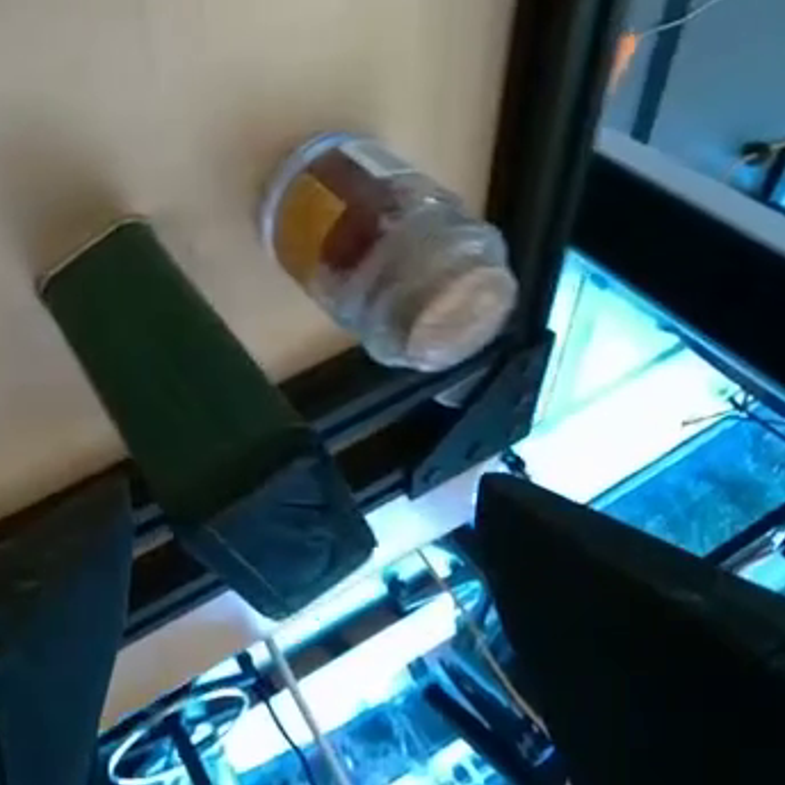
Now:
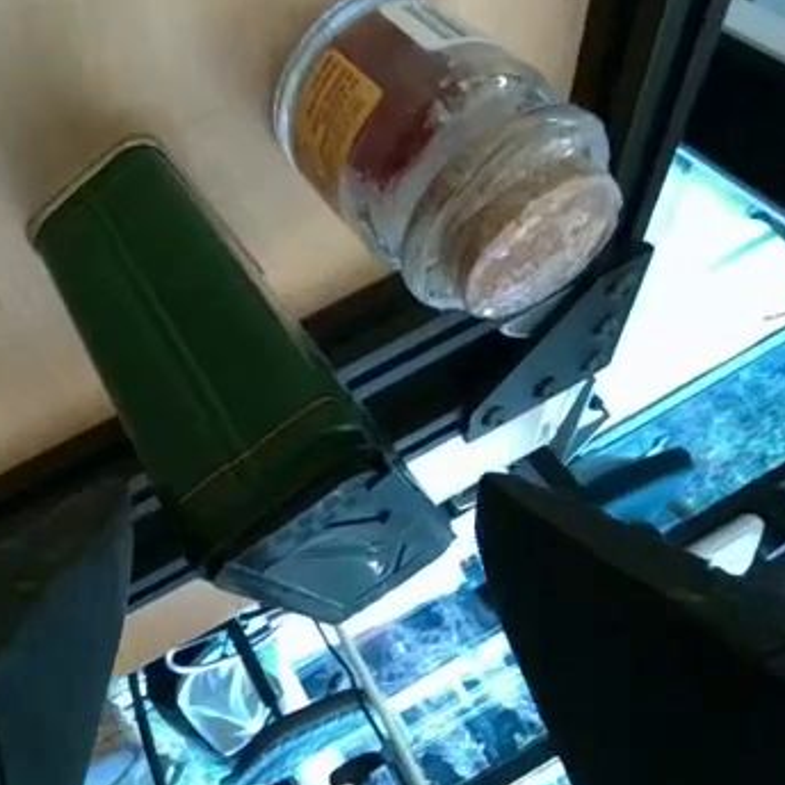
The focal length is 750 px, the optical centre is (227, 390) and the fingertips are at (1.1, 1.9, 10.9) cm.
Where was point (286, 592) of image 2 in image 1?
[246, 572]
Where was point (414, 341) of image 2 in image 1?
[365, 404]
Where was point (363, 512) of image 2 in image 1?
[308, 499]
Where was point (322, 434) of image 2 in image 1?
[279, 428]
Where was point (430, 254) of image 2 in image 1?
[380, 323]
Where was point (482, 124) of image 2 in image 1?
[415, 231]
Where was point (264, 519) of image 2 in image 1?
[234, 491]
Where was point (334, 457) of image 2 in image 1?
[288, 443]
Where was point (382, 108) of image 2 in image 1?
[344, 217]
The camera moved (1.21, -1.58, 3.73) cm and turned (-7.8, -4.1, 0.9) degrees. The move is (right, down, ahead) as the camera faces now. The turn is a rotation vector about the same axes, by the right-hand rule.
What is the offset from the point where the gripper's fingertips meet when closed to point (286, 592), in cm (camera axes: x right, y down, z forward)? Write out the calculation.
In image 1: (246, 572)
Lens distortion: small
Without the rotation = (246, 572) rotated by (7.8, 4.1, -0.9) degrees = (301, 467)
Parallax in y = 467 - 592 = -125 px
Pixels from centre = 467 - 390 = 77 px
Depth = (focal length * move down - pixels from centre * move ahead) / parallax = (750 * (-1.58) - 77 * 3.73) / (-125) = (-1185 - 287.21) / (-125) = -1472.21 / (-125) = 11.8 cm
Right of the camera = (x - centre x) * depth / focal length = (286 - 227) * 11.8 / 750 = 0.9 cm
Down from the camera = (y - centre y) * depth / focal length = (592 - 390) * 11.8 / 750 = 3.2 cm
From the fingertips = (right, down, depth) - fingertips = (0.9, 3.2, 11.8) - (1.1, 1.9, 10.9) = (-0.2, 1.3, 0.9) cm
Is that point where the fingertips would close? maybe
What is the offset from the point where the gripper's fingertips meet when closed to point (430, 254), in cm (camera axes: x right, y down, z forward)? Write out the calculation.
In image 1: (380, 323)
Lens distortion: small
Without the rotation = (380, 323) rotated by (7.8, 4.1, -0.9) degrees = (439, 213)
Parallax in y = 213 - 254 = -41 px
Pixels from centre = 213 - 390 = -177 px
Depth = (focal length * move down - pixels from centre * move ahead) / parallax = (750 * (-1.58) - (-177) * 3.73) / (-41) = (-1185 - (-660.21)) / (-41) = -524.79 / (-41) = 12.8 cm
Right of the camera = (x - centre x) * depth / focal length = (430 - 227) * 12.8 / 750 = 3.5 cm
Down from the camera = (y - centre y) * depth / focal length = (254 - 390) * 12.8 / 750 = -2.3 cm
From the fingertips = (right, down, depth) - fingertips = (3.5, -2.3, 12.8) - (1.1, 1.9, 10.9) = (2.4, -4.2, 1.9) cm
Is that point where the fingertips would close? no
